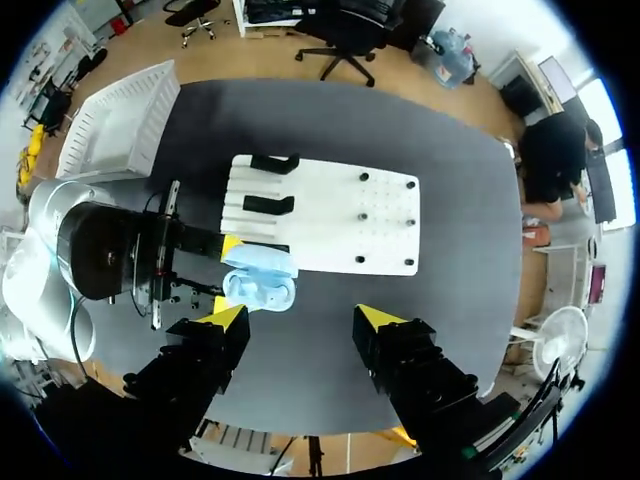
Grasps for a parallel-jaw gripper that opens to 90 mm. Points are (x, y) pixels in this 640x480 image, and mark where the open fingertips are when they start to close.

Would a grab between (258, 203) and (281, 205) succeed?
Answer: No

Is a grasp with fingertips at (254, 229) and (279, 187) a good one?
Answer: Yes

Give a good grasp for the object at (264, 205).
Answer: [[267, 222], [271, 193]]

